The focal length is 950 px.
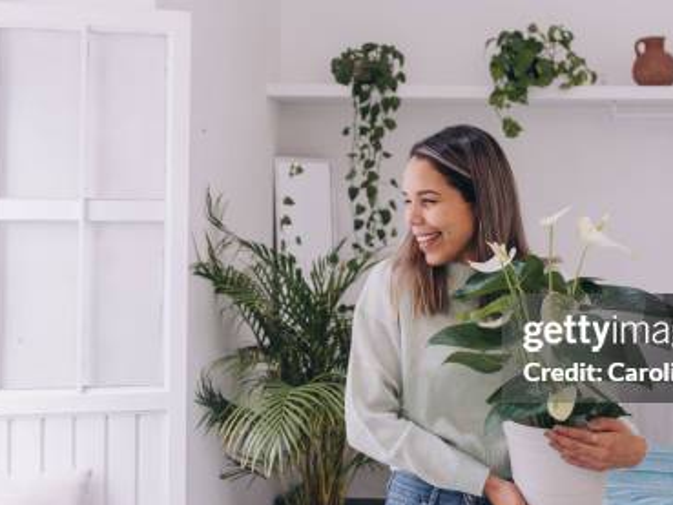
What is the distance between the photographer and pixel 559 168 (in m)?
4.22

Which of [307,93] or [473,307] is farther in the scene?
[307,93]

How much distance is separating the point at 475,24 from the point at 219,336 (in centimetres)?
192

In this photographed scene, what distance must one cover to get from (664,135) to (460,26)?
1036mm

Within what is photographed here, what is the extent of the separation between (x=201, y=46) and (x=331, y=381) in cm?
110

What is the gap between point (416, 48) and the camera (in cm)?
422

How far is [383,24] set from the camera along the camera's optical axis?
423cm

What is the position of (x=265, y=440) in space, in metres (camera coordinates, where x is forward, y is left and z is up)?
(2.70, 0.20, -0.52)

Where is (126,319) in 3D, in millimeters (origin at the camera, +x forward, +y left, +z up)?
(2498, 537, -173)

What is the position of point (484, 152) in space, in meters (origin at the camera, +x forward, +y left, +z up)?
(1.42, -0.22, 0.15)

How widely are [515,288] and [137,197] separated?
1475mm

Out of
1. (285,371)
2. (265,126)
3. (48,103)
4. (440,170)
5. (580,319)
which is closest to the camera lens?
(580,319)

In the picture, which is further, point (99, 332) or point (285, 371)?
point (285, 371)

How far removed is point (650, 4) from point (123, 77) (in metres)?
2.62

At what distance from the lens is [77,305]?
2439 mm

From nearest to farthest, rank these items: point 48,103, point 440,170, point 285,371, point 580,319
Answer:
point 580,319 < point 440,170 < point 48,103 < point 285,371

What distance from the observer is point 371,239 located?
399 cm

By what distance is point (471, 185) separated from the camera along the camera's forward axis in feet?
4.68

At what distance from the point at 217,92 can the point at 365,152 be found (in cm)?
120

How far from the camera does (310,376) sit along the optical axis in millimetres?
3041

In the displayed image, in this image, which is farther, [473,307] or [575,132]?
[575,132]

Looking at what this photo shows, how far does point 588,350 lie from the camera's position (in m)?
1.18

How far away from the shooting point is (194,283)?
2.84 m
